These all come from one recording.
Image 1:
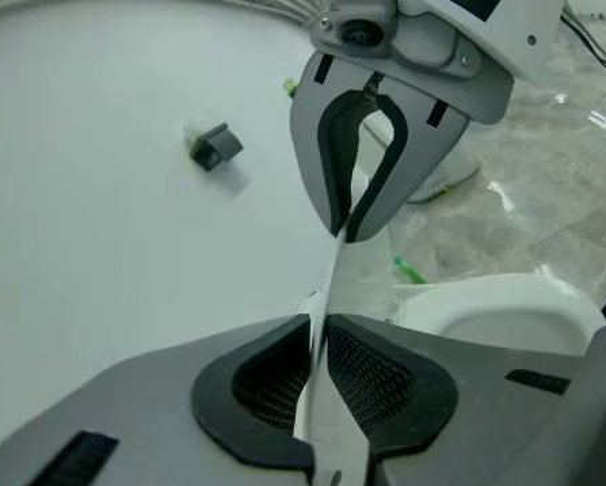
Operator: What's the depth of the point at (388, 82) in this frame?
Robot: About 2.9 in
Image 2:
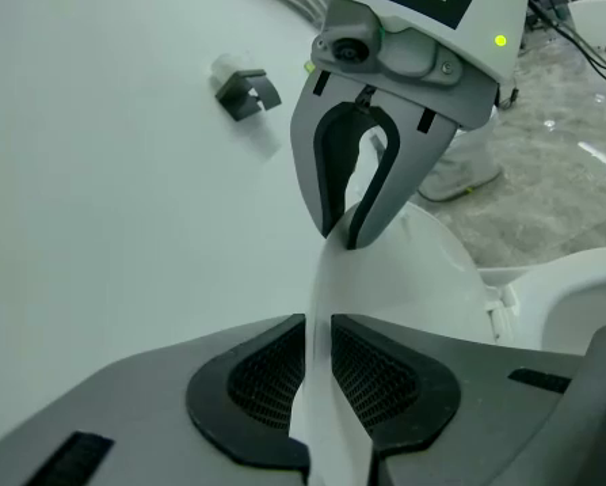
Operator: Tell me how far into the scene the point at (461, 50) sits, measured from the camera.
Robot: About 2.0 in
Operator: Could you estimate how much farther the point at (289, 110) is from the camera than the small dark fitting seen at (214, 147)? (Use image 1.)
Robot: About 25.9 in
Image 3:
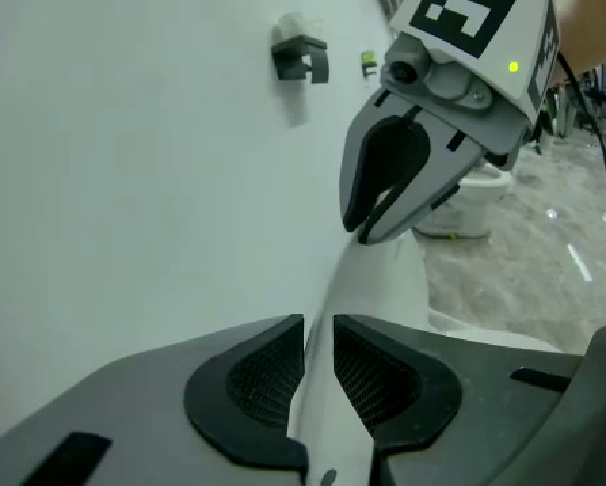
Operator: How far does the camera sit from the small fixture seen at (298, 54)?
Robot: About 16.6 in
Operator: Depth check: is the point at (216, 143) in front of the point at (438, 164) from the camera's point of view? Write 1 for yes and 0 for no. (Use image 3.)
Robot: 0
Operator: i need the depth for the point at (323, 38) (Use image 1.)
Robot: About 2.8 in
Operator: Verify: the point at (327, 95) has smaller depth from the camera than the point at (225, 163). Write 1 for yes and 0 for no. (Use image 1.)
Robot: 1
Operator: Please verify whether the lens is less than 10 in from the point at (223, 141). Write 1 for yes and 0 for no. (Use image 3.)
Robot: 0
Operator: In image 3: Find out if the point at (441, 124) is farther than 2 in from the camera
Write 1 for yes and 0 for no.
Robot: 1
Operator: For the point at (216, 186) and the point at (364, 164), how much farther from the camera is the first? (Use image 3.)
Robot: About 9.2 in
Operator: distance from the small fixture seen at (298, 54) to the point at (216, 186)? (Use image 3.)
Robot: About 17.0 in
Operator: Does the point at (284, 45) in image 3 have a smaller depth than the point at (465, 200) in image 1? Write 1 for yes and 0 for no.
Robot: 1
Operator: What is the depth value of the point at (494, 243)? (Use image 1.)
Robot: About 27.3 in
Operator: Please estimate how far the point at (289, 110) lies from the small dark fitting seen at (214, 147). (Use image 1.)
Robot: About 36.9 in
